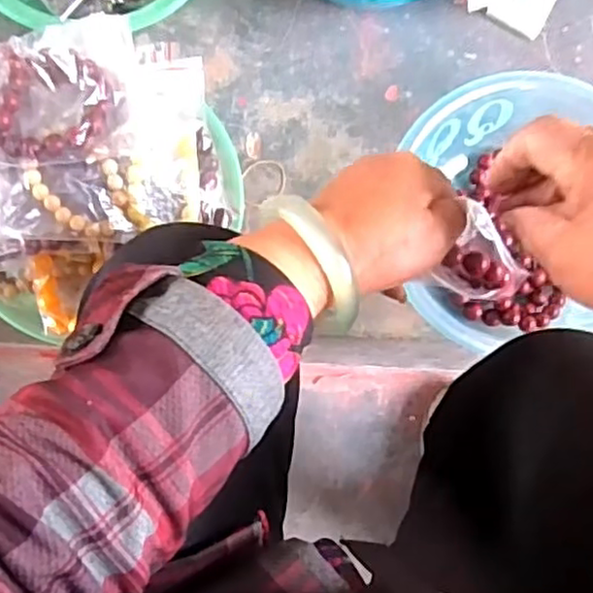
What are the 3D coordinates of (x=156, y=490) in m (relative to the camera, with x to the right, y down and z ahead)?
(-0.061, 0.084, 0.275)

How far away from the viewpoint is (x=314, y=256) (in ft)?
1.053

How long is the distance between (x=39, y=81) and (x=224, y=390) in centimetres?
30.7

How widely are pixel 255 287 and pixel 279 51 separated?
42.8cm

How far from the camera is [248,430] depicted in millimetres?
304

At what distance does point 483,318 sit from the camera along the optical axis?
630 mm

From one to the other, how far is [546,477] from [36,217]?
0.369m

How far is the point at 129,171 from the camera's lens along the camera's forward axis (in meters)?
0.494

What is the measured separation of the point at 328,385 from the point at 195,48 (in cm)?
38.7

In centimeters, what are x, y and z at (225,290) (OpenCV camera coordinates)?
(-3.3, -0.1, 30.4)

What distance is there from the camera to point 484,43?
27.55 inches

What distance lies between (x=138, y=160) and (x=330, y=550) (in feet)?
1.003

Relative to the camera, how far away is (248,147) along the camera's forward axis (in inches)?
25.67

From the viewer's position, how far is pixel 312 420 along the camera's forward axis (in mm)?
791

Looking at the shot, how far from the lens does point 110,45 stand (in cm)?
50.2

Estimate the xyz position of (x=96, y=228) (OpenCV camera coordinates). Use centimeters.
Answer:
(-14.6, -4.6, 48.5)

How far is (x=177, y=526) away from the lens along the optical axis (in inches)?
11.47

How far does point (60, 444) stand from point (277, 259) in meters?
0.128
